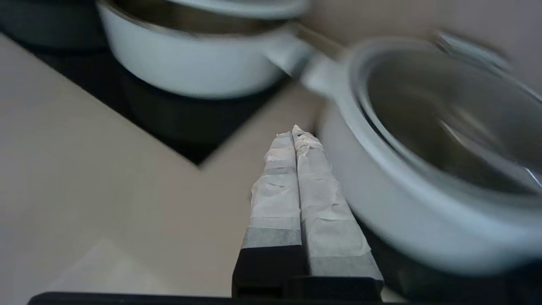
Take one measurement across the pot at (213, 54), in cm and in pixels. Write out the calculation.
True span ≈ 25.5 cm
Endpoints: (108, 37), (274, 64)
Span in pixels = √((274 − 108)² + (64 − 37)²) = 168 px
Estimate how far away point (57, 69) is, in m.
0.41
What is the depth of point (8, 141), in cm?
32.2
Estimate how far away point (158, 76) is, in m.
0.39
